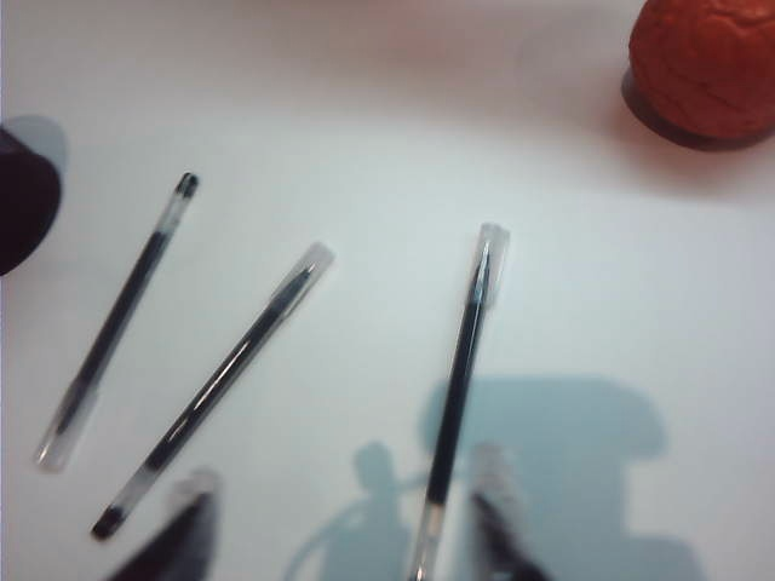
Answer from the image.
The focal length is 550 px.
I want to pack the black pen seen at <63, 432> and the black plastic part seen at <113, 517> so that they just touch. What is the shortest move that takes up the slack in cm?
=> 3.4 cm.
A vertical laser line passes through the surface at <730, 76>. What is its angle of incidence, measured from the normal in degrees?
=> 77 deg.
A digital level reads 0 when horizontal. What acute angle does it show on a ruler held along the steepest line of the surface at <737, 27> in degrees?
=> 37 deg.
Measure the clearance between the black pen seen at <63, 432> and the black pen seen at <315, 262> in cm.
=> 3.4 cm.
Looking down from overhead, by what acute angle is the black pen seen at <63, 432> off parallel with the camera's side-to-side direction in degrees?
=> 71 deg.
